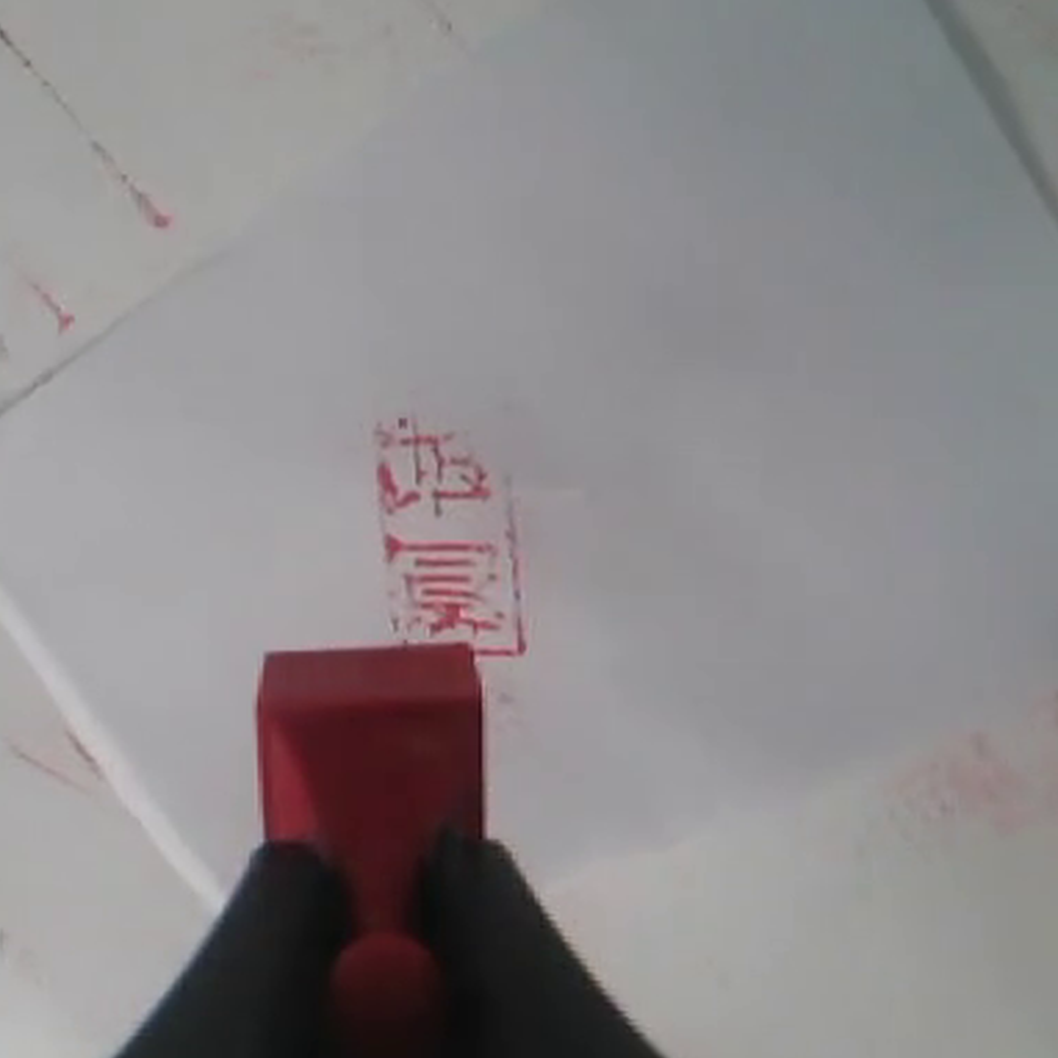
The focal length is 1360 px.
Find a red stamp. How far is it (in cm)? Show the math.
Location: (447, 508)
Edge pixels: (382, 543), (512, 530)
Size in the image = √((512 - 382)² + (543 - 530)²) = 131 px
True size ≈ 1.9 cm
Distance = focal length · true size / size in the image = 1360 · 1.9 / 131 = 19.7 cm
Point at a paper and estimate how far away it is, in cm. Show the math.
Location: (685, 375)
Edge pixels: (115, 780), (1051, 218)
Size in the image = √((1051 - 115)² + (780 - 218)²) = 1092 px
True size ≈ 15.6 cm
Distance = focal length · true size / size in the image = 1360 · 15.6 / 1092 = 19.4 cm
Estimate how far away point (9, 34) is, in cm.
18.9
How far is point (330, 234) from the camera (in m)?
0.184
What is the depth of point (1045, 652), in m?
0.177
